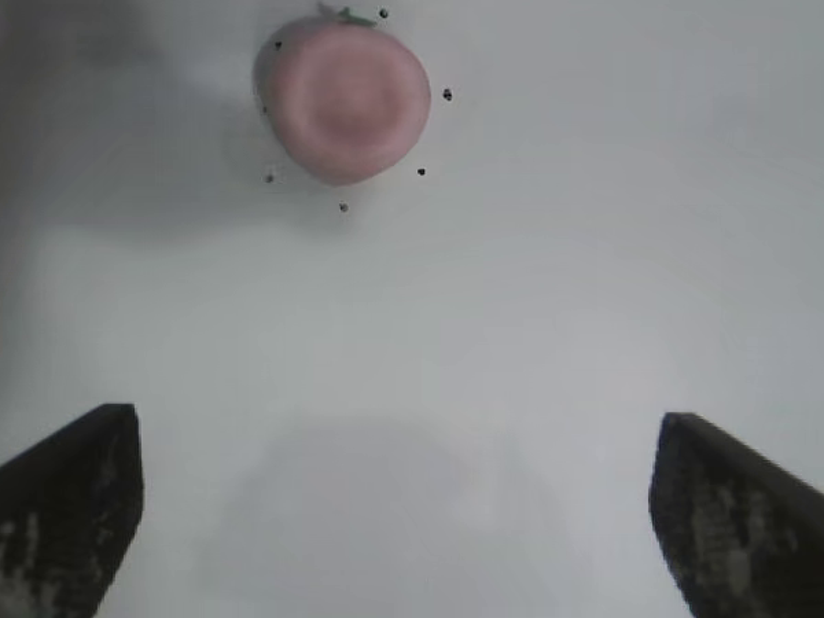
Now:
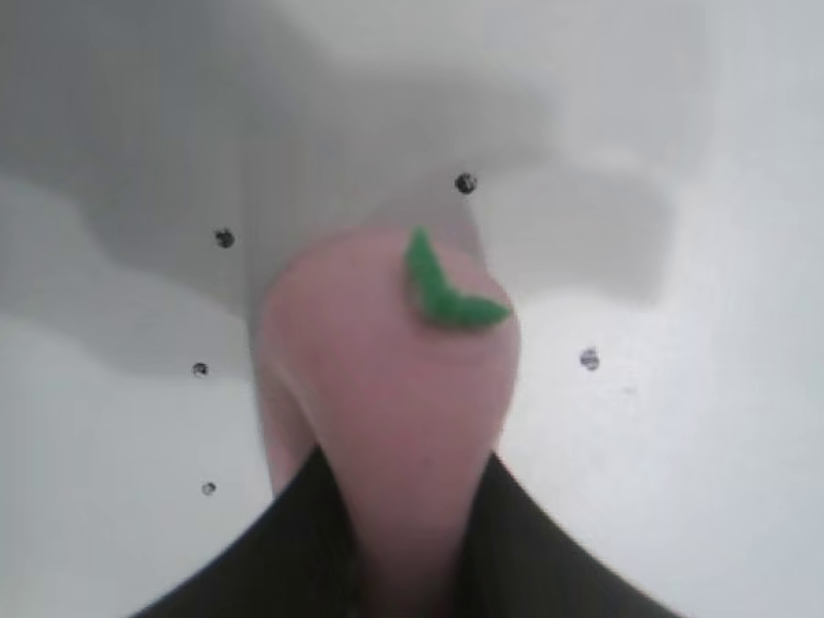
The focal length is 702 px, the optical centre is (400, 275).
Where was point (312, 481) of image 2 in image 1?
on the gripper
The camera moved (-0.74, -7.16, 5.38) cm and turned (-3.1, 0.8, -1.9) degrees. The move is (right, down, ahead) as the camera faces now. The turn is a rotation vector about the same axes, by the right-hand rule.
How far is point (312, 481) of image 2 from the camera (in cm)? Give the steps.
Same point in image 1: it moves with the camera, so can't triangulate
Depth by eye ≈ 9.1 cm
